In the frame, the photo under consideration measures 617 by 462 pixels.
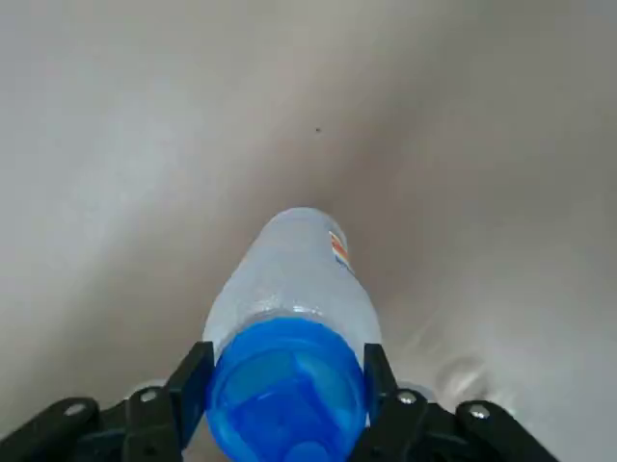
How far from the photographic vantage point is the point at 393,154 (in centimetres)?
37.4

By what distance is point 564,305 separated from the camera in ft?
1.329

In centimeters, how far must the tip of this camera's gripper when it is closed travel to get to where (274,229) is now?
16.3

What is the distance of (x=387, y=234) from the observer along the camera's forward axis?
1.281ft

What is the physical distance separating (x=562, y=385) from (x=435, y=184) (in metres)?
0.280

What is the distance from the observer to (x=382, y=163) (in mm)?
376

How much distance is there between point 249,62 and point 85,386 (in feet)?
1.317

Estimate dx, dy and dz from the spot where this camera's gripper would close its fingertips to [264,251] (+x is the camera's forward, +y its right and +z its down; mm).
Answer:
(68, -19, -41)

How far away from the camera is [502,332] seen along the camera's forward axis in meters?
0.412

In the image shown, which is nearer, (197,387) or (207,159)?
(197,387)

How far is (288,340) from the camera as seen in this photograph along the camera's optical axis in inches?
5.16

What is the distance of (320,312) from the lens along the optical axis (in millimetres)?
148

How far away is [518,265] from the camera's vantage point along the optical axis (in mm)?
396

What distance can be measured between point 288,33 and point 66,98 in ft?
0.739

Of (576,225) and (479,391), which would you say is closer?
(576,225)

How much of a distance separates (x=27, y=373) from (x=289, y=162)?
15.04 inches

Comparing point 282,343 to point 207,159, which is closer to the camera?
point 282,343

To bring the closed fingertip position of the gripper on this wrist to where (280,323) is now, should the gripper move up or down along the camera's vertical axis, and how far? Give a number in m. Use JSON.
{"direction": "up", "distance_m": 0.019}

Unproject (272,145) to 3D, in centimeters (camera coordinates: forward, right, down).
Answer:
(37.2, -3.8, -9.0)

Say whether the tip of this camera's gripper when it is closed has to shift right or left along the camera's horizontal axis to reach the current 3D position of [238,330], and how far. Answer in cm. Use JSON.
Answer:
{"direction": "left", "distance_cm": 1.9}

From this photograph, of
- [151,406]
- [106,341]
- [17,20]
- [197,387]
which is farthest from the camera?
[106,341]

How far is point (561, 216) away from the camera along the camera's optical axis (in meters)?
0.385

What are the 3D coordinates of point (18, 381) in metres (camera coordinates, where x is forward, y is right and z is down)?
(0.423, -0.332, 0.166)

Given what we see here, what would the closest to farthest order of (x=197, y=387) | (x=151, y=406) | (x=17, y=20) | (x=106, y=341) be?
(x=151, y=406) → (x=197, y=387) → (x=17, y=20) → (x=106, y=341)

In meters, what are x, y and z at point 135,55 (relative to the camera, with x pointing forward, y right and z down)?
(0.354, -0.167, -0.173)

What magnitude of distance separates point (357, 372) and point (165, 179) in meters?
0.312

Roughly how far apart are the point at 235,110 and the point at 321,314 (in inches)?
10.94
